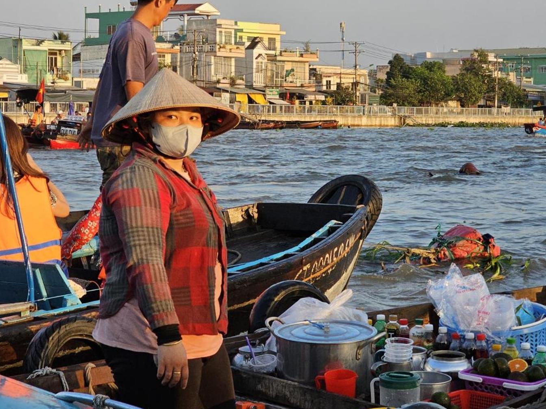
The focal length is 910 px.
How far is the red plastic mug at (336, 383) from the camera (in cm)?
423.4
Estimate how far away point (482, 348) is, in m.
4.812
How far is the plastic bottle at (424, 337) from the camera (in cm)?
519.5
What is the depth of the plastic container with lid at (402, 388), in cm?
395.7
